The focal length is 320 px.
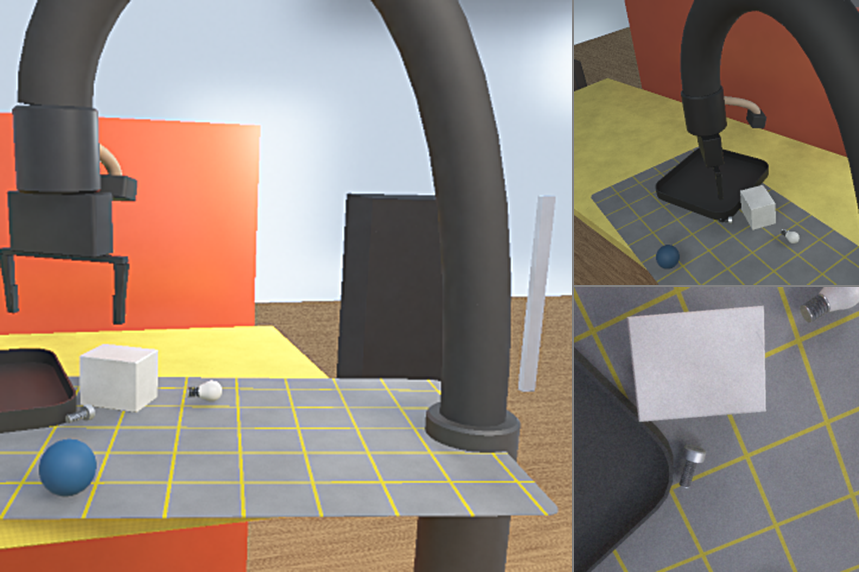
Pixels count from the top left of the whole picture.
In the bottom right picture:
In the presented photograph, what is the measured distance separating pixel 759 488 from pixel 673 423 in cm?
7.7

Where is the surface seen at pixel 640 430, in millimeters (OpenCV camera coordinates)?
(-50, 1, 207)

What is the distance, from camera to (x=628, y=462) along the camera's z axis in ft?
0.69

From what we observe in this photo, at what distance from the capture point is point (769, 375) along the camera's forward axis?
21.2 cm

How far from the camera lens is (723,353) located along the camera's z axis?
0.15m

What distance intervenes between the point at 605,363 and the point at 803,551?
0.20 metres

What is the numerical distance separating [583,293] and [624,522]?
0.15 m

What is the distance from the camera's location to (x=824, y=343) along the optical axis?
0.692 feet

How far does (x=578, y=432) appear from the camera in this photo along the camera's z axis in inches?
7.95

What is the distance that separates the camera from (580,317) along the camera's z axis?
189mm

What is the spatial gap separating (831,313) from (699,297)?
0.08 metres

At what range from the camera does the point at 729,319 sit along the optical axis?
0.15 meters

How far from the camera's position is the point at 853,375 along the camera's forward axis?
21.8 cm

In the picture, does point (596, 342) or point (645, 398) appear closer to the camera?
point (645, 398)

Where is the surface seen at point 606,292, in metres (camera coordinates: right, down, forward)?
(-0.067, -0.084, 0.188)
